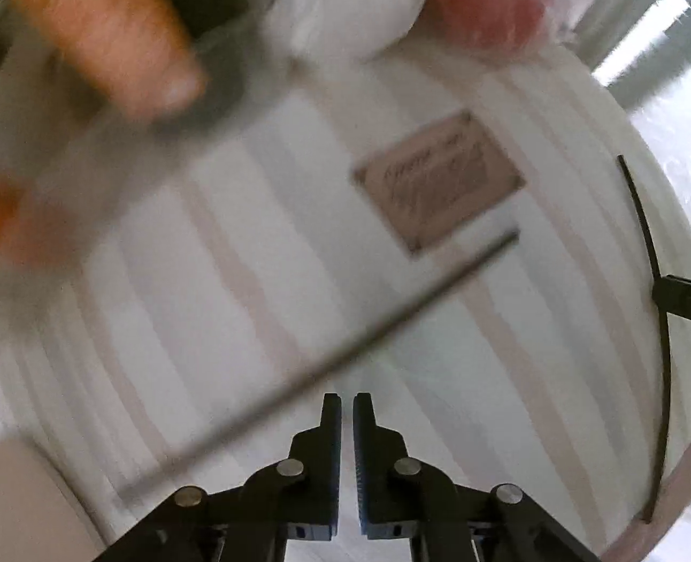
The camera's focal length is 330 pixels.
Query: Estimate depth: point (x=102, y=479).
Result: Somewhere near 11.9 cm.
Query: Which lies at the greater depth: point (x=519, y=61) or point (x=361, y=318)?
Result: My answer is point (x=519, y=61).
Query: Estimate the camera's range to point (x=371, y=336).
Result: Looks like 13.4 cm.
